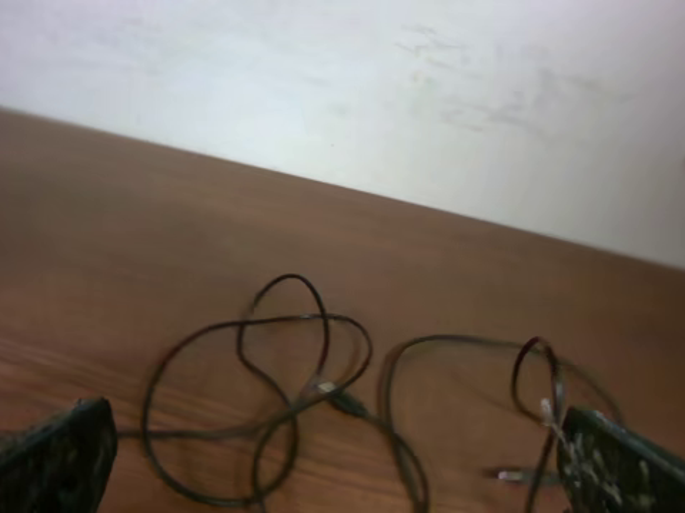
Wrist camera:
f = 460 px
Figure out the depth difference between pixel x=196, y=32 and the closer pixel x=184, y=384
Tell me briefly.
by 25.4cm
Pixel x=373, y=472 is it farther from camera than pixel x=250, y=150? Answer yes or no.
No.
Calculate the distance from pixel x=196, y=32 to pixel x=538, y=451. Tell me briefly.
56.0cm
